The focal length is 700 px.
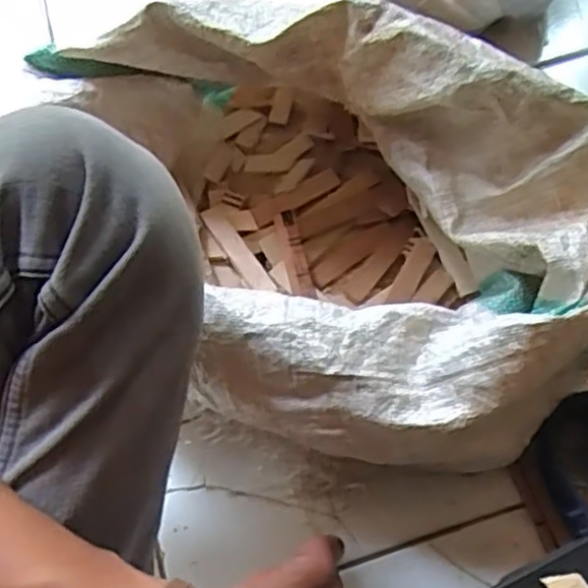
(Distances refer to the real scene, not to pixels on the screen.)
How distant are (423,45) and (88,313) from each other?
308 millimetres

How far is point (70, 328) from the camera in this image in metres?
0.312

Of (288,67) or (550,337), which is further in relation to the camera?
(288,67)

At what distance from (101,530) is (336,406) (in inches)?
6.55

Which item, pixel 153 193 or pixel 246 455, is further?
pixel 246 455

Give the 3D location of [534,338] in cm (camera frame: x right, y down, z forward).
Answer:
(14.4, 2.7, 41.3)

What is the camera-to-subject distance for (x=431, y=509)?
520 mm

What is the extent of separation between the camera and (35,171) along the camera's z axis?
30.4cm

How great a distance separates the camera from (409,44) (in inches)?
19.08

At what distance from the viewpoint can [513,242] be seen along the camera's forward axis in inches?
18.59

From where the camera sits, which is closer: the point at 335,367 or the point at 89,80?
the point at 335,367

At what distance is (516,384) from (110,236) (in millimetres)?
259

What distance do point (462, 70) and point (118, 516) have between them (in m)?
0.356

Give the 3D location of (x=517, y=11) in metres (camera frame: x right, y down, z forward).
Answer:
(0.220, -0.278, 0.678)

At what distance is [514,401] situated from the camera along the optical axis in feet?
1.418

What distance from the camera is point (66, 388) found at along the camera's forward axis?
0.322 m

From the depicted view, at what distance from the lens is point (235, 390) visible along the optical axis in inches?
17.99

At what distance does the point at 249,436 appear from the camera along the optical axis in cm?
51.9

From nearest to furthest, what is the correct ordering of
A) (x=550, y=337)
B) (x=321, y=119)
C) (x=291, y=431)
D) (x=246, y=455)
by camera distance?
(x=550, y=337) → (x=291, y=431) → (x=246, y=455) → (x=321, y=119)

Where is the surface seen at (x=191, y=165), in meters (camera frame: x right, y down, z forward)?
(-0.092, -0.116, 0.624)

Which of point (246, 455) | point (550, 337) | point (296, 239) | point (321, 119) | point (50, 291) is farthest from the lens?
point (321, 119)

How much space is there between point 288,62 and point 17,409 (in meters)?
0.345

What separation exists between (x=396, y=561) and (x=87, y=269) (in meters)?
0.323
